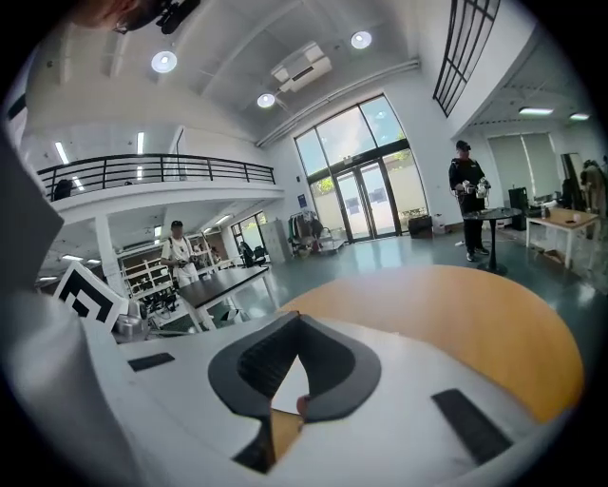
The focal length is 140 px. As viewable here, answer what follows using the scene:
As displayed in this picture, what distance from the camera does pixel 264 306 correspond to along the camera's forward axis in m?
2.10

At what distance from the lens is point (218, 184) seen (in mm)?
2881

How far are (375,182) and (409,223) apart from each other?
1.43 metres

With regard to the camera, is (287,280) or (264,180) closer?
(287,280)

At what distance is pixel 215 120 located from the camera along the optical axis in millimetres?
3048

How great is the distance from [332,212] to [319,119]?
2980mm

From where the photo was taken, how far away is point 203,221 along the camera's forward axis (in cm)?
454.6

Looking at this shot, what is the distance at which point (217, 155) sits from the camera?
325.0 centimetres

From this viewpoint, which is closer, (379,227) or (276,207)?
(379,227)

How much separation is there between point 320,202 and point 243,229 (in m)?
4.01

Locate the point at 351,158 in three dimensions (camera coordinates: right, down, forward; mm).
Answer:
(1426, -2410, 3623)

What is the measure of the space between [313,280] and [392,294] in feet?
7.66

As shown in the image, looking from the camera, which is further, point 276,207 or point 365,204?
point 276,207

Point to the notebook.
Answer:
(293, 387)

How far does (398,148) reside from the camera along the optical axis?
2894mm

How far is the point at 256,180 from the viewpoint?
4.29 metres

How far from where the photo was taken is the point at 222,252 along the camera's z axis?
20.387 ft

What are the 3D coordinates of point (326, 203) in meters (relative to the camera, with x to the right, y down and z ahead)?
(0.806, -1.269, 4.431)
